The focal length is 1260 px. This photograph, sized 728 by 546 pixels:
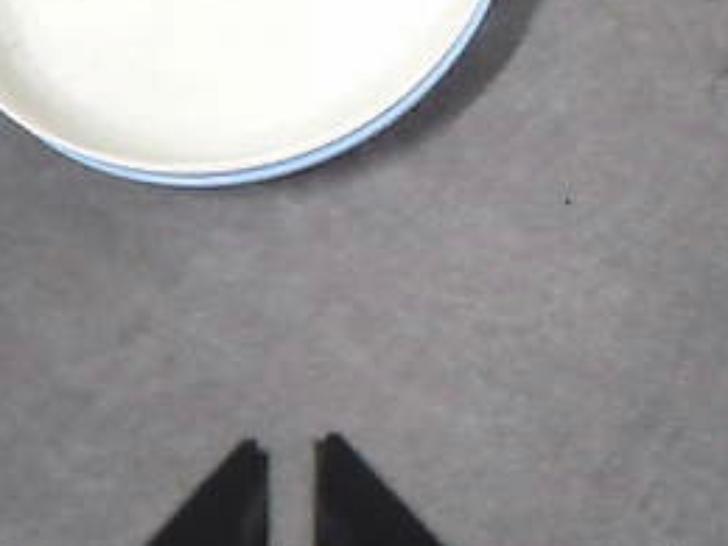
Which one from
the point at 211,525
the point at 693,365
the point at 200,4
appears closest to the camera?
the point at 211,525

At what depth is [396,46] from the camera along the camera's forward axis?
0.42m

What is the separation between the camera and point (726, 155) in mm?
403

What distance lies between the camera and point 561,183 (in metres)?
0.41

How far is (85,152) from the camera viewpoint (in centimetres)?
41.4

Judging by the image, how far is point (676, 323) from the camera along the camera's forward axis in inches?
15.32

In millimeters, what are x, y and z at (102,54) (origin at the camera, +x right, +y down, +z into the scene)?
(-93, -78, 439)

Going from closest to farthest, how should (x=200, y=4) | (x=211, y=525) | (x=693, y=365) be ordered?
(x=211, y=525)
(x=693, y=365)
(x=200, y=4)

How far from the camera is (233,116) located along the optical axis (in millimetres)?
423

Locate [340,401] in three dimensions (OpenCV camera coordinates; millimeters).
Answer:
(-8, 40, 397)

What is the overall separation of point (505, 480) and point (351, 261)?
0.275ft

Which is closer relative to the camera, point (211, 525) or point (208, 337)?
point (211, 525)

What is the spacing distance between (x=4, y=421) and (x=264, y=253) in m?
0.10

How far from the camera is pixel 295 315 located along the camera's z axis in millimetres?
407

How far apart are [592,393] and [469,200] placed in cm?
7.2

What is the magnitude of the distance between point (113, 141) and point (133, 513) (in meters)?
0.12

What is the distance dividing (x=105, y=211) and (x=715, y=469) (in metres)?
0.21

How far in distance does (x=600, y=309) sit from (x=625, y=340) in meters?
0.01

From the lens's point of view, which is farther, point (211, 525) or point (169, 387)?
point (169, 387)

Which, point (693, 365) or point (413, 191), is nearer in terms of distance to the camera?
point (693, 365)

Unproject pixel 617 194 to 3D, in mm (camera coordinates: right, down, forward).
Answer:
(80, -25, 403)

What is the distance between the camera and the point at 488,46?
16.78 inches

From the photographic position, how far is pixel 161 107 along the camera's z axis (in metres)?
0.43
